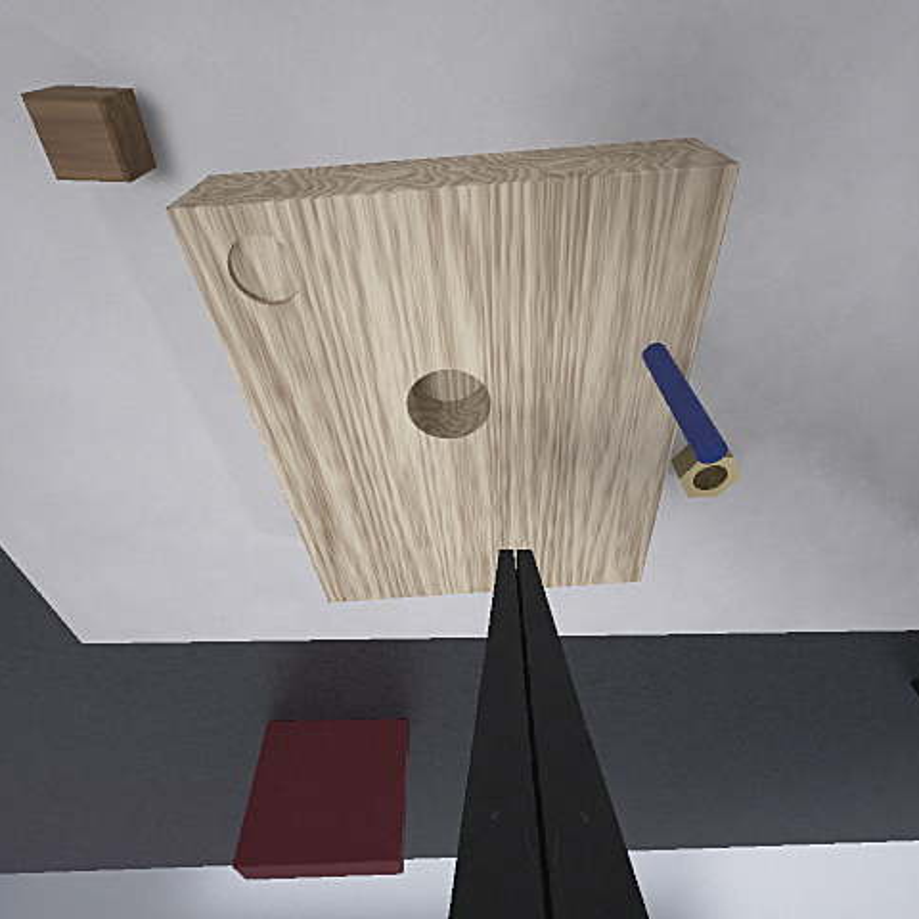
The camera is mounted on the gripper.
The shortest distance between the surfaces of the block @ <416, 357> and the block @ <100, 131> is 0.6 inches.
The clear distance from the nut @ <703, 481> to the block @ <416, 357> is 0.7 inches.
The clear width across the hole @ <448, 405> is 1.2 inches.
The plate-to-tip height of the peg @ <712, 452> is 2.1 inches.
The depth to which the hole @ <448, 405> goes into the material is 1.0 inches.
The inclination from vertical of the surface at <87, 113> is 90°.
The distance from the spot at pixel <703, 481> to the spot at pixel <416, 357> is 6.5 inches.
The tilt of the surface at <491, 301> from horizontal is 0°.
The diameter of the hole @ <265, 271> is 0.8 inches.
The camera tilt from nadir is 41°.
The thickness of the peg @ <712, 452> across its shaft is 0.3 inches.
